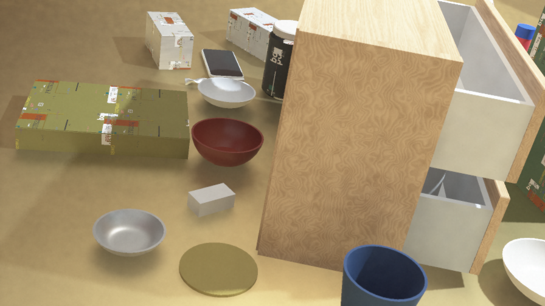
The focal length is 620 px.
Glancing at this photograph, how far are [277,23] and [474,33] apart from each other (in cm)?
36.2

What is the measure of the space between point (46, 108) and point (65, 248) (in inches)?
11.52

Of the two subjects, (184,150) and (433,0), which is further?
(184,150)

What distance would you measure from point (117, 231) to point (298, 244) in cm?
22.0

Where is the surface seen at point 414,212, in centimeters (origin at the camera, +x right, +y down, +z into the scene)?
(17.0, 7.1, 74.4)

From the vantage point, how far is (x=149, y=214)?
77.0 centimetres

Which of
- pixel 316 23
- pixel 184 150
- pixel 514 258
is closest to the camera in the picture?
pixel 316 23

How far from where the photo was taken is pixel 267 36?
4.308 ft

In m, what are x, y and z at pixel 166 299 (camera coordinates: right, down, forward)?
(-0.116, 0.160, 0.679)

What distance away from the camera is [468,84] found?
36.50 inches

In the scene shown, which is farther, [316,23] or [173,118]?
[173,118]

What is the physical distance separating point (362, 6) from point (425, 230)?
0.920 feet

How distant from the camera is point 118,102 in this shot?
988mm

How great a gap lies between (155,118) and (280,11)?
820 millimetres

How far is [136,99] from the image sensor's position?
39.74 inches

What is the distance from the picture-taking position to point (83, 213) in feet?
2.579

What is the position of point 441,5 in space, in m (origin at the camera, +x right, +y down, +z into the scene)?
(0.276, -0.240, 1.014)

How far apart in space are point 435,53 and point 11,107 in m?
0.685

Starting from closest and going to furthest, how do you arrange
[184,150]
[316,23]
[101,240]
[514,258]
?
[316,23] < [101,240] < [514,258] < [184,150]

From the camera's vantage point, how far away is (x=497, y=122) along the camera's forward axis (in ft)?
2.223

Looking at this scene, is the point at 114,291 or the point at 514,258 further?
the point at 514,258

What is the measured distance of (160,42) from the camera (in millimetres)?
1192

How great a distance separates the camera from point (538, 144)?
38.69 inches
